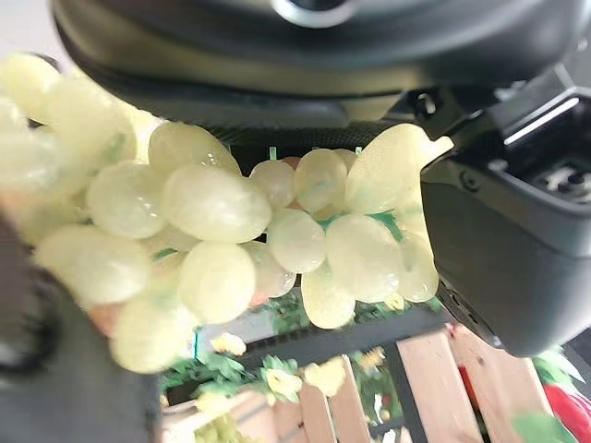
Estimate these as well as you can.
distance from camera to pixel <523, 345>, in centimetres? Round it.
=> 7 centimetres
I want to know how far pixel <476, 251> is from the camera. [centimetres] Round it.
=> 6 centimetres
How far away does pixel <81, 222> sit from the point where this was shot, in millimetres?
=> 73 millimetres
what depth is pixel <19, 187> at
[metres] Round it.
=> 0.07 metres
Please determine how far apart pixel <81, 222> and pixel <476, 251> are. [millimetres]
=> 97 millimetres
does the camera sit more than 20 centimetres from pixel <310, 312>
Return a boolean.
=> False
